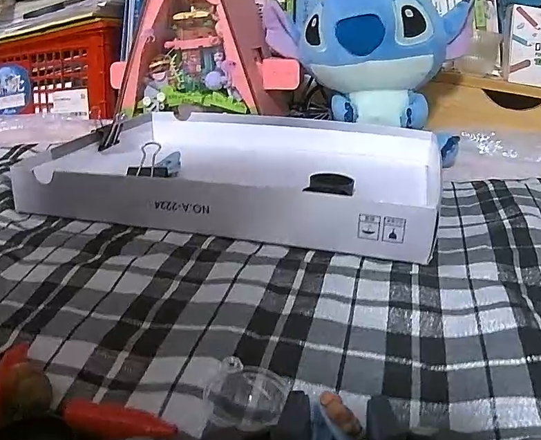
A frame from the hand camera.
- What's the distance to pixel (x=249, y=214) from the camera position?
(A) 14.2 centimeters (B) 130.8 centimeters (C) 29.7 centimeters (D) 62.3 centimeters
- (C)
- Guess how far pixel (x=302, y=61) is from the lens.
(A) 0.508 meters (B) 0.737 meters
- (A)
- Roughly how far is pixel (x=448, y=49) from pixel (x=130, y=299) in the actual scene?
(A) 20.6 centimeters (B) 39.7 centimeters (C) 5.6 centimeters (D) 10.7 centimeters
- (B)
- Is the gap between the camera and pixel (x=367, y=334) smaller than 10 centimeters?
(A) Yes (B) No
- (B)
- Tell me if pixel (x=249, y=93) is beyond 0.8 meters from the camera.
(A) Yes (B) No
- (B)
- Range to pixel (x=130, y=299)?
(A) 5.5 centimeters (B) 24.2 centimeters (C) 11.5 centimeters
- (B)
